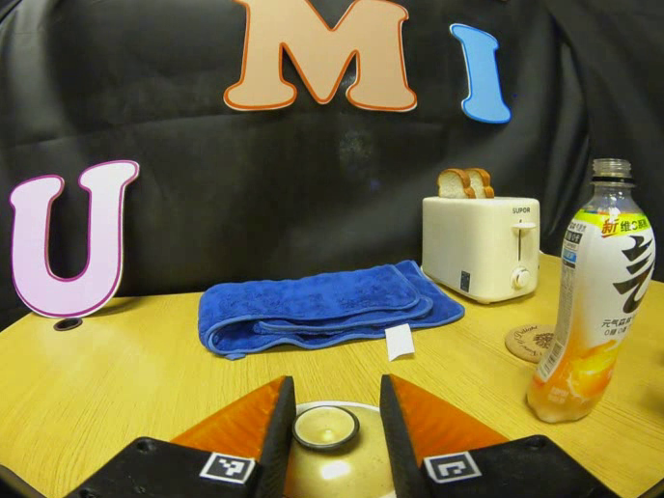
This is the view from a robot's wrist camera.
Can you tell me which is farther away, the surface at (428,70) or the surface at (495,406)? Reply in plain English.
Between the surface at (428,70) and the surface at (495,406), the object deeper in the scene is the surface at (428,70).
Distance from camera to the surface at (235,20) minus distance to the surface at (226,345): what is it? Reply in plain English.
In this image, the surface at (235,20) is behind the surface at (226,345) by roughly 66 millimeters.
Which of these two is further from the camera: the surface at (150,285), the surface at (288,433)? Reply in plain English.
Of the surface at (150,285) and the surface at (288,433), the more distant from the viewpoint is the surface at (150,285).
